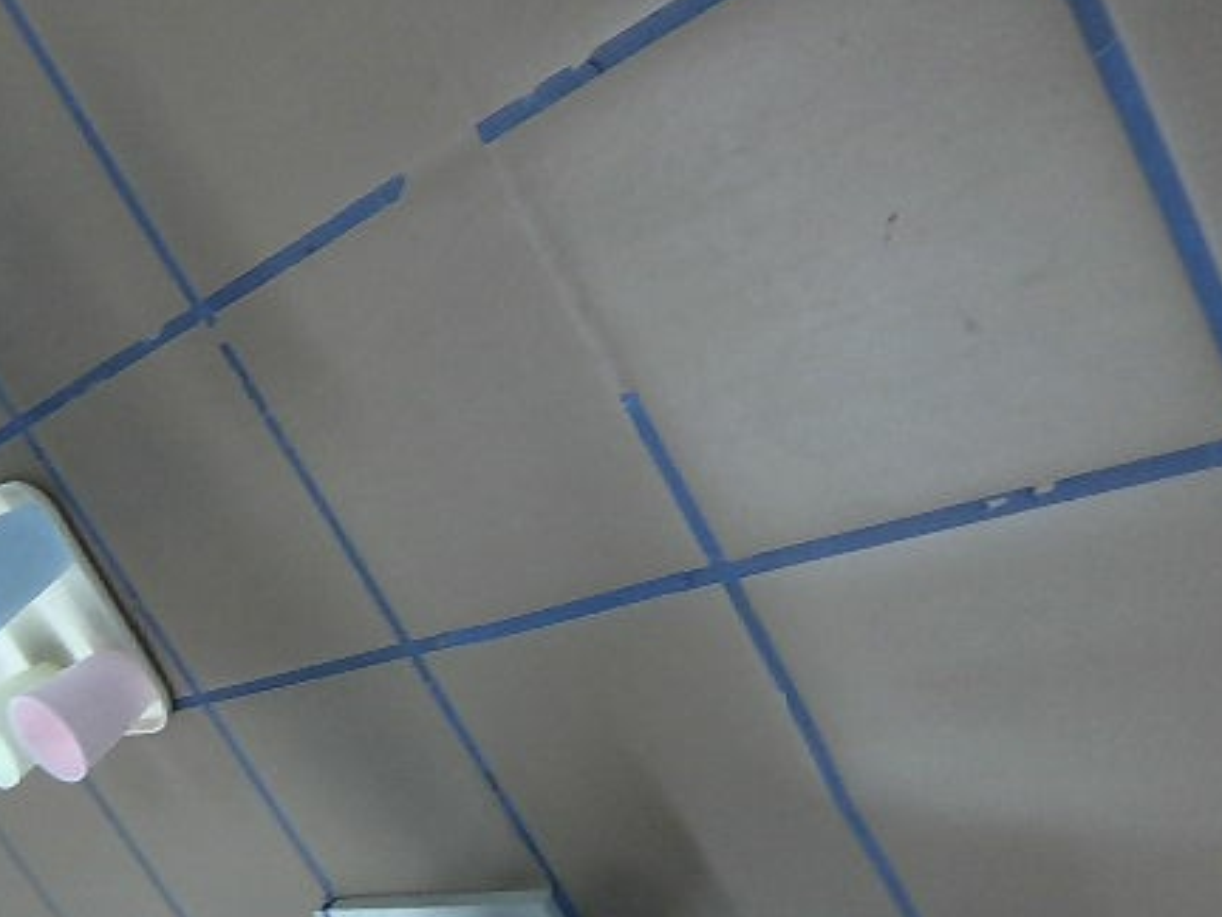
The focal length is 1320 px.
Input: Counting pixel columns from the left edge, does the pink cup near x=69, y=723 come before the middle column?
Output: yes
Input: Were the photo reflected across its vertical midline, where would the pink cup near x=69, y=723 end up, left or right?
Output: right
